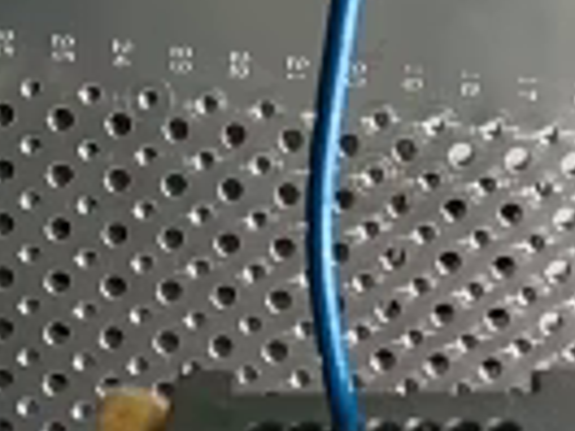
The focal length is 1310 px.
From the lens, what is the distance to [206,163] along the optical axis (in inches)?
17.75

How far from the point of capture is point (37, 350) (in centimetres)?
47.5

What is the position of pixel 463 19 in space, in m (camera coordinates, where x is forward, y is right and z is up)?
(0.432, 0.058, 0.065)

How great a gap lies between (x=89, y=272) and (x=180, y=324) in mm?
39

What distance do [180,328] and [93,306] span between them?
0.032 meters

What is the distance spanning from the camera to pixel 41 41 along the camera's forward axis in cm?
43.7

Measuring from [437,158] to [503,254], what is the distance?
0.148 feet

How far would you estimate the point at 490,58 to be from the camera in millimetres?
435

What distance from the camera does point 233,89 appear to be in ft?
1.445

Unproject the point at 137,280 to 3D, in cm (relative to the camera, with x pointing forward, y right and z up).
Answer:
(46.2, -5.2, -2.3)

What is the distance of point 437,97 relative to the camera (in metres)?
0.440

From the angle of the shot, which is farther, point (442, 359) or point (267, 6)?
point (442, 359)

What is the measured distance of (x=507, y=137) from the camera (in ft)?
1.458

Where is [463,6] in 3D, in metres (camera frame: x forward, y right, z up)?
(0.431, 0.058, 0.069)

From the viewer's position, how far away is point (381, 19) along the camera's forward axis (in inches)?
17.04

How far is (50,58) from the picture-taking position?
438 mm

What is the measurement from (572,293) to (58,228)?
0.602 ft

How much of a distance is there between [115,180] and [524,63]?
0.476 ft

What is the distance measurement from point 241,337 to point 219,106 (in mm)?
87
